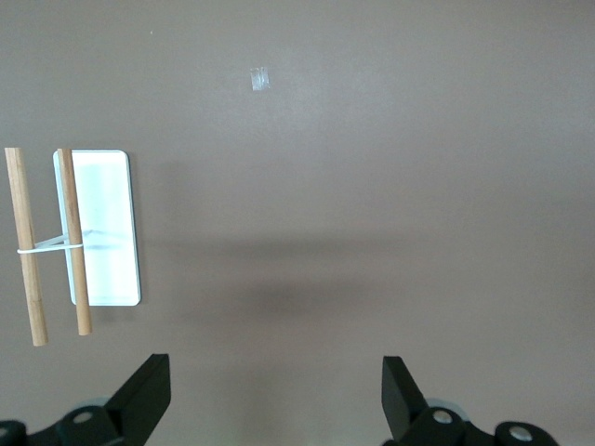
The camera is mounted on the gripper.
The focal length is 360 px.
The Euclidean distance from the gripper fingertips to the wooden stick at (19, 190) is 410 mm.
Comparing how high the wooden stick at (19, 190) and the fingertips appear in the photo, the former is higher.
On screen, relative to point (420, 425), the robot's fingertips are higher.
